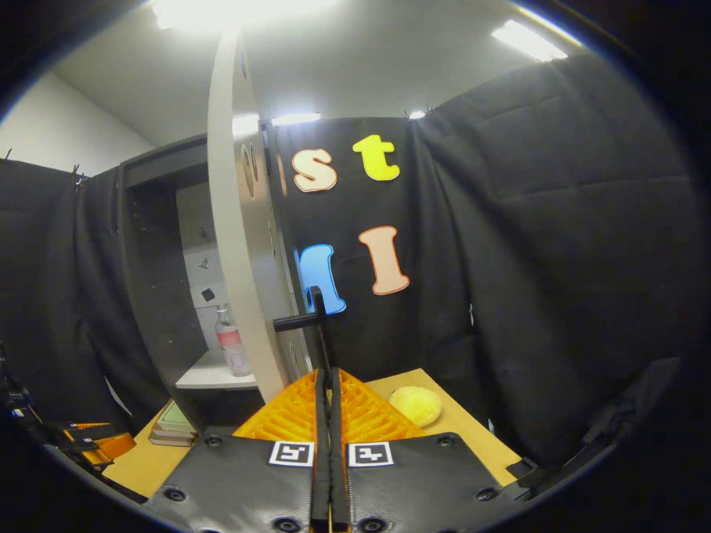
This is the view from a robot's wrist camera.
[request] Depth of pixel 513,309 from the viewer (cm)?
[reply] roughly 77.9 cm
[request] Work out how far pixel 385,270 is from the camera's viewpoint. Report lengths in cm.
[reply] roughly 105.7 cm
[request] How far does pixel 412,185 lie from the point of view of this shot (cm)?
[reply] roughly 113.9 cm
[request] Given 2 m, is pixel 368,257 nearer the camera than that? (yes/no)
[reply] yes
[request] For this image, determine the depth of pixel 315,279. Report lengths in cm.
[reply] roughly 93.8 cm
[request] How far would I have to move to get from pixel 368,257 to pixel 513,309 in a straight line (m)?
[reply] roughly 0.632 m
